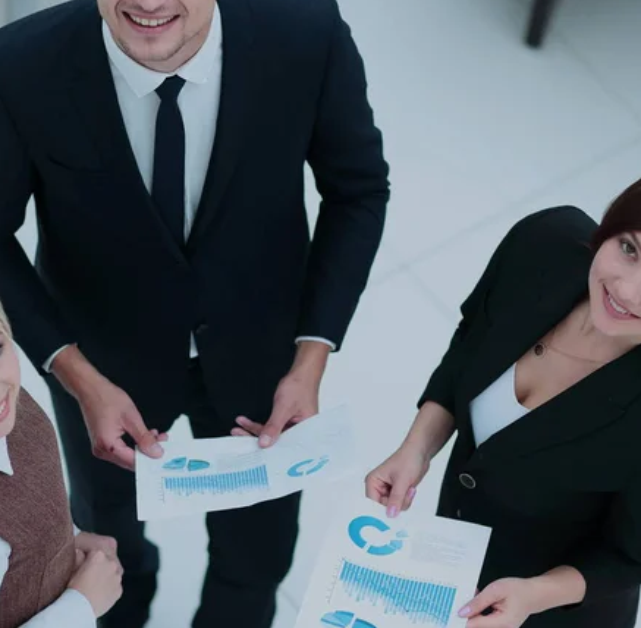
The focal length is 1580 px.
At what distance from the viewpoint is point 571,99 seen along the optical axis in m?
4.65

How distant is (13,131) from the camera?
8.42 ft

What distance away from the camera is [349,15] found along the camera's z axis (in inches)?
187

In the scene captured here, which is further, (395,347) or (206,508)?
(395,347)

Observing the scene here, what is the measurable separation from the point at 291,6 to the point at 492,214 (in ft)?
6.21

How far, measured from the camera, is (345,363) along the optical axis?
4.11 metres

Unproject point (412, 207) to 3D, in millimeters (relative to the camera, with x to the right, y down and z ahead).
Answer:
(258, -297, 4410)

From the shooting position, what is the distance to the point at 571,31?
189 inches

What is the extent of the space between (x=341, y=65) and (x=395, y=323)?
1633 millimetres

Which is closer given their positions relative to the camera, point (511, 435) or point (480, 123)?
point (511, 435)

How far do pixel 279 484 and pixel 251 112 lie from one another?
0.65 meters

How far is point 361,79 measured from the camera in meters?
2.70

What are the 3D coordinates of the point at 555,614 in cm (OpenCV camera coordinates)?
(40, 51, 272)

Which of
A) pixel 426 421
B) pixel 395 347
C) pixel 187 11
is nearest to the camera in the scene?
pixel 187 11

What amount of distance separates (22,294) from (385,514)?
736 millimetres

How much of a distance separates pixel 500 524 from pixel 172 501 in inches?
22.2

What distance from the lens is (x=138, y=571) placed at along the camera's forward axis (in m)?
3.45

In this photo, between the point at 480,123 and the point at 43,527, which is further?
the point at 480,123

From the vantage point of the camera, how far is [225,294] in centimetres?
280

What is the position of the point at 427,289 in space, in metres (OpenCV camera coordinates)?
(0.29, -0.07, 4.27)

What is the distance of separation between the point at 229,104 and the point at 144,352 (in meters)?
0.55

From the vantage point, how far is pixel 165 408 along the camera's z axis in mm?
3023

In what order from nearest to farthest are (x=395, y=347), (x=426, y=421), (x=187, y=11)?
(x=187, y=11) → (x=426, y=421) → (x=395, y=347)
